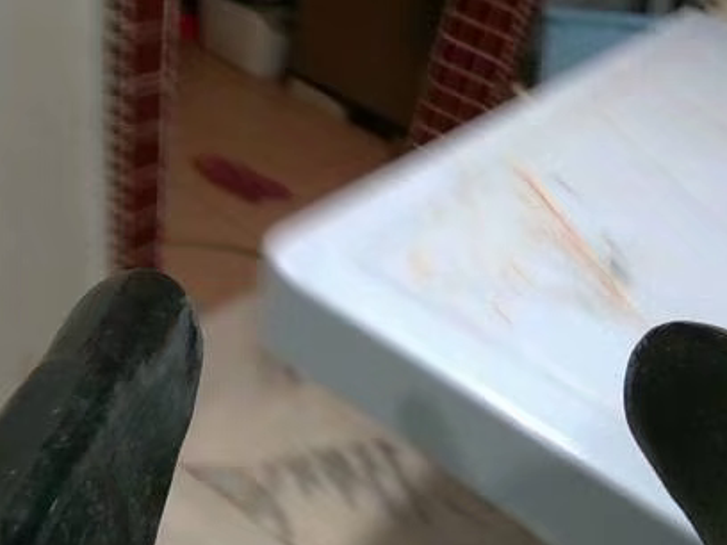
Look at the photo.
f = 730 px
Camera distance of the surface at [444, 246]? around 322 mm
Need the closer of the surface at [694, 520] and the surface at [670, 195] to the camera. the surface at [694, 520]
Please tell me the depth of the surface at [697, 118] as seen from the camera. around 553 mm
